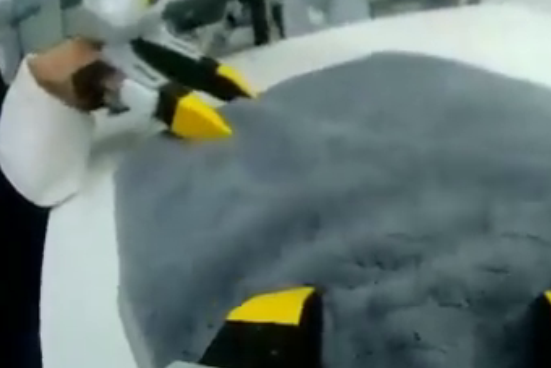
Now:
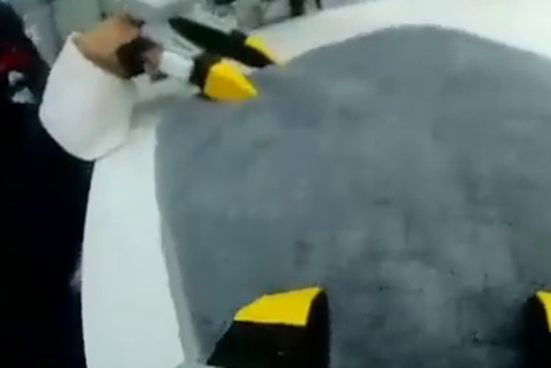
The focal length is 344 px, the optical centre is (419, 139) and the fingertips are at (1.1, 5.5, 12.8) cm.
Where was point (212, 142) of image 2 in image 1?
[180, 186]
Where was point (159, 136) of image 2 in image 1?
[119, 182]
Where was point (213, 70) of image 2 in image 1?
[181, 103]
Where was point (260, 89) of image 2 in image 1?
[232, 126]
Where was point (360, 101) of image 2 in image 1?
[342, 135]
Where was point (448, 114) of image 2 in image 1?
[439, 144]
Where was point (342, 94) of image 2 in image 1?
[323, 128]
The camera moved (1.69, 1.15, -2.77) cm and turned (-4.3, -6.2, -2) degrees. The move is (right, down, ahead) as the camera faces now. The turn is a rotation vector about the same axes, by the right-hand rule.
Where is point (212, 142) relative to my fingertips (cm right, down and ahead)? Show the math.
Same point in image 1: (180, 186)
Lens distortion: too large to triangulate
Estimated depth ≈ 21.0 cm
Right of the camera ≈ -14.6 cm
Down from the camera ≈ 0.2 cm
From the fingertips = (right, down, depth) - fingertips = (-14.6, 0.2, 21.0) - (1.1, 5.5, 12.8) = (-15.7, -5.3, 8.2) cm
Between the fingers? no
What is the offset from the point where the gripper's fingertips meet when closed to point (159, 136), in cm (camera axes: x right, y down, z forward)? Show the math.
Same point in image 1: (119, 182)
Lens distortion: too large to triangulate
Estimated depth ≈ 22.5 cm
Right of the camera ≈ -21.6 cm
Down from the camera ≈ -0.2 cm
From the fingertips = (right, down, depth) - fingertips = (-21.6, -0.2, 22.5) - (1.1, 5.5, 12.8) = (-22.7, -5.7, 9.7) cm
Between the fingers? no
